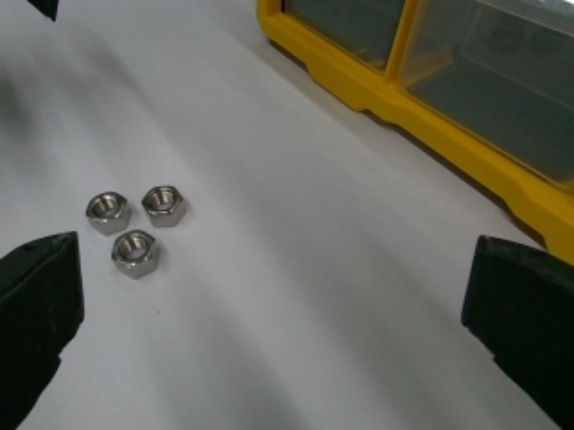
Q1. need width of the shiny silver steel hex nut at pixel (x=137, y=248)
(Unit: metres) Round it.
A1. 0.02 metres

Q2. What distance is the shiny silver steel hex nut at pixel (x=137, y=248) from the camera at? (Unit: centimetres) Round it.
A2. 21 centimetres

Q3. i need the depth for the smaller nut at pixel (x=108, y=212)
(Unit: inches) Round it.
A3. 9 inches

